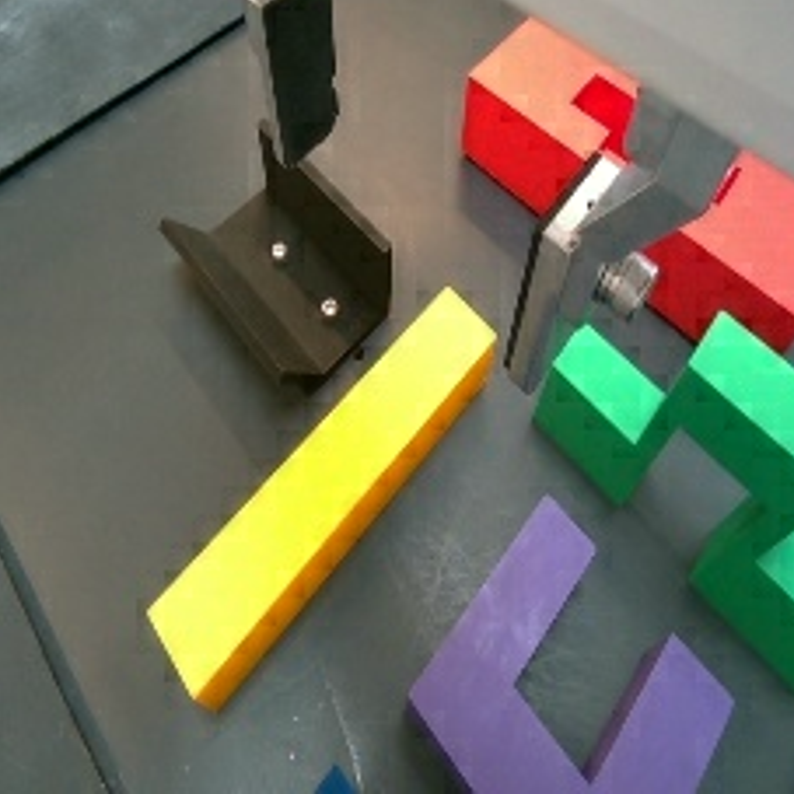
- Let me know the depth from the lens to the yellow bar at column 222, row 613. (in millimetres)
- Estimated at 238 millimetres.
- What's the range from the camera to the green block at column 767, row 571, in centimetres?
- The depth is 24.0 centimetres.
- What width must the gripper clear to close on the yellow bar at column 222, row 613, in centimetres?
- Probably around 5.0 centimetres.
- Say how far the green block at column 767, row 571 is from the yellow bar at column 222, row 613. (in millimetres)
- They're about 242 millimetres apart.
